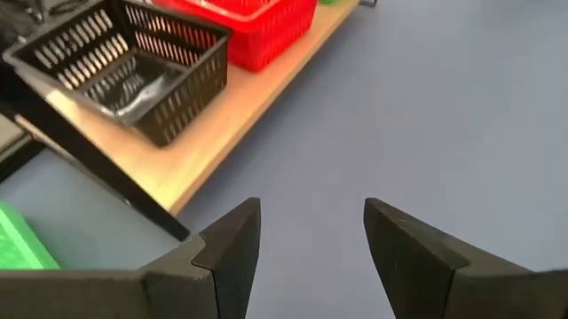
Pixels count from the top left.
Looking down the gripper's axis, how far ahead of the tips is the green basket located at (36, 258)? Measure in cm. Approximately 5 cm.
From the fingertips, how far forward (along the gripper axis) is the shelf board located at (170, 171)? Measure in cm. Approximately 11 cm.
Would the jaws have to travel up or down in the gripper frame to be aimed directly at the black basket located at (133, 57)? Up.
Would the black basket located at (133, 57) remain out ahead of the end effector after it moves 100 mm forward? Yes.
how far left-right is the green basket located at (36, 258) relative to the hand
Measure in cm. Left: 17 cm.
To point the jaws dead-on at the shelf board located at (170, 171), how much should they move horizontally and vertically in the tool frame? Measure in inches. Left: 4 in, down: 1 in.
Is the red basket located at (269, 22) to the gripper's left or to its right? Left.
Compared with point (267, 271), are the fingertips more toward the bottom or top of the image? Top.
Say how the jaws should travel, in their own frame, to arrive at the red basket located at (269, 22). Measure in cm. Left: 3 cm, up: 8 cm, forward: 17 cm.
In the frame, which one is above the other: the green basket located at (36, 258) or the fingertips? The fingertips.
